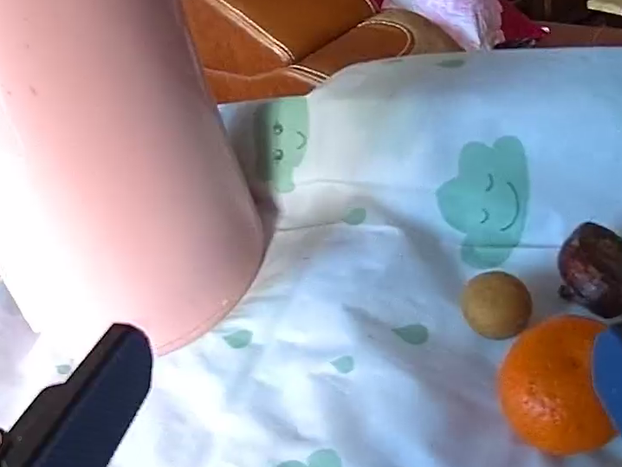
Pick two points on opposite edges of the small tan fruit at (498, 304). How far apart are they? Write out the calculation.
True span ≈ 2.7 cm
Edge pixels: (463, 316), (529, 294)
Span in the image = √((529 − 463)² + (316 − 294)²) = 70 px
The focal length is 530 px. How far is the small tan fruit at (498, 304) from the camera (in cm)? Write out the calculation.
Distance from the camera = focal length × true span / span in the image = 530 × 2.7 / 70 = 20.4 cm
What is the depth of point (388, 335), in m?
0.20
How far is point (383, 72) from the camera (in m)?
0.28
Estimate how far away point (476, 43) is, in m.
1.17
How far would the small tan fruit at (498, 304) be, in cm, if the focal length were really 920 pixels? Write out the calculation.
Distance from the camera = focal length × true span / span in the image = 920 × 2.7 / 70 = 35.5 cm
